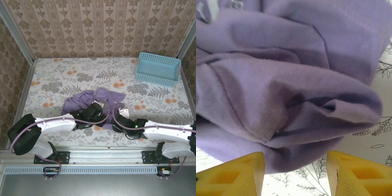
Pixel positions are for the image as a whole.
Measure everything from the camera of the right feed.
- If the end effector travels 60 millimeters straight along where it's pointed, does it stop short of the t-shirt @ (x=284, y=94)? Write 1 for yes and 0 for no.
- 0
